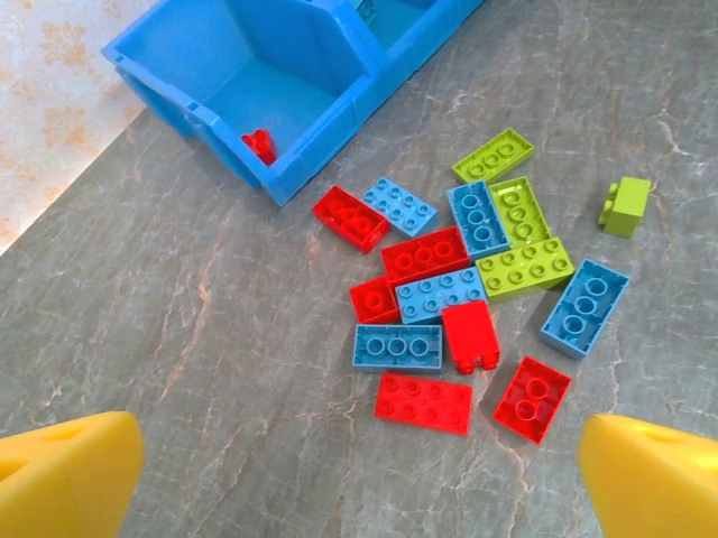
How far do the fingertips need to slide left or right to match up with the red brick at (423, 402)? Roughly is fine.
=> My estimate is 4 centimeters right.
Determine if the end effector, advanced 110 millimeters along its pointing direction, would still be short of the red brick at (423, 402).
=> yes
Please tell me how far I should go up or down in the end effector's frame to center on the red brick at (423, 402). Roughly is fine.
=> You'd move 14 centimeters down.
